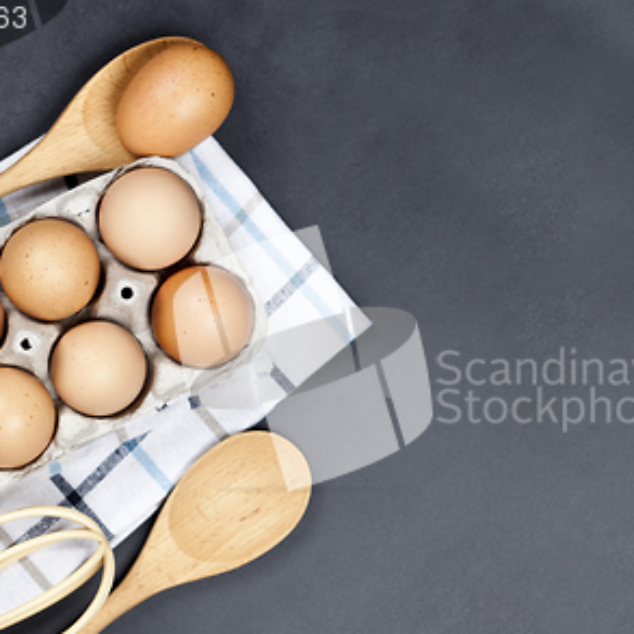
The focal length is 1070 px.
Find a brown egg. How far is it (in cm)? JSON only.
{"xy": [176, 102], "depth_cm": 46.0}
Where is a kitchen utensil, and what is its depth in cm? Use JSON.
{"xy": [193, 539], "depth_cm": 49.9}
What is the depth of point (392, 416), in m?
0.528
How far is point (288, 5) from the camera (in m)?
0.525
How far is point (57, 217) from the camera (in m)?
0.457
